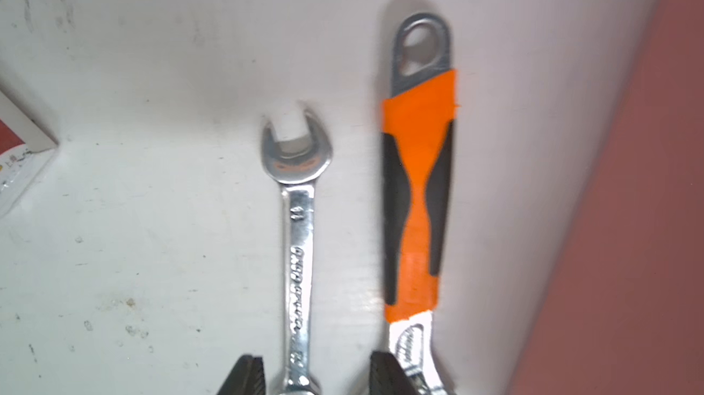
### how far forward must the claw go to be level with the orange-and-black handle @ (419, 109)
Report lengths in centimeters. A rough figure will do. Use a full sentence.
The approach depth from the fingertips to the orange-and-black handle @ (419, 109) is about 7cm.

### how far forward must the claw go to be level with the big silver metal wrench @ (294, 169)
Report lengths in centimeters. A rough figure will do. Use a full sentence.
The approach depth from the fingertips to the big silver metal wrench @ (294, 169) is about 8cm.

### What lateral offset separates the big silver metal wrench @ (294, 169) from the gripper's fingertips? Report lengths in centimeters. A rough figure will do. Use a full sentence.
Lining my fingers up with the big silver metal wrench @ (294, 169) takes a sideways move of 1cm to the left.

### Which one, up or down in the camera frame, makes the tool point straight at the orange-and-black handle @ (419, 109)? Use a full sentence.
In image space, the end effector points at the orange-and-black handle @ (419, 109) after moving up.

